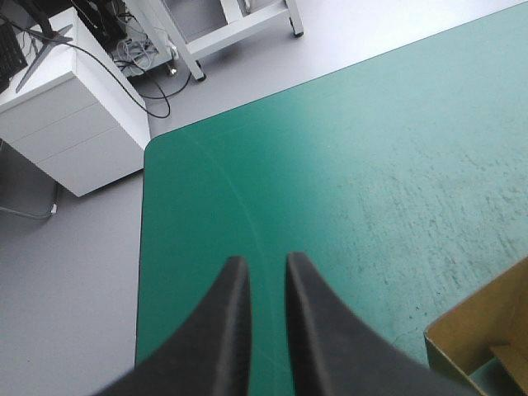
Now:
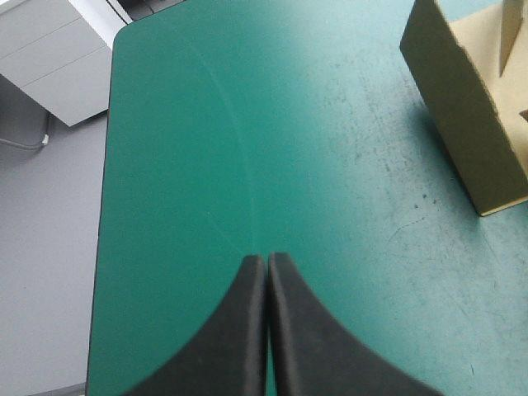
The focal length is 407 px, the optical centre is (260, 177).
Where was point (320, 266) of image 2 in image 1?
hidden
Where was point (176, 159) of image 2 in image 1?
[204, 264]
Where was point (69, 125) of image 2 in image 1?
[78, 196]
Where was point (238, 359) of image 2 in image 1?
on the gripper
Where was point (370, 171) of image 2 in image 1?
[372, 283]
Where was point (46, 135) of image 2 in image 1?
[55, 205]
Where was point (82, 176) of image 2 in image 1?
[90, 246]
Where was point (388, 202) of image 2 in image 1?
[387, 313]
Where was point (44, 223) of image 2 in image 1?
[52, 293]
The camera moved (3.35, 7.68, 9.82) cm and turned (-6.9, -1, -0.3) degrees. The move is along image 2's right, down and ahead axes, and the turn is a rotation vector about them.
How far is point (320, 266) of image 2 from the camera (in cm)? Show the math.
Match in image 1: hidden, so can't triangulate
Depth ≈ 38.7 cm
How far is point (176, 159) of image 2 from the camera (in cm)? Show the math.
Match in image 1: (204, 264)
Lens distortion: small
Corrected for the turn = (204, 264) rotated by (6.9, 1, 0.3) degrees = (212, 213)
Shift in y = 213 − 159 = 54 px
Pixels from centre = 213 − 177 = 36 px
Depth = (focal length × move down − pixels from centre × move ahead) / shift = (407 × 7.68 − 36 × 9.82) / 54 = (3125.76 − 353.52) / 54 = 2772.24 / 54 = 51.3 cm
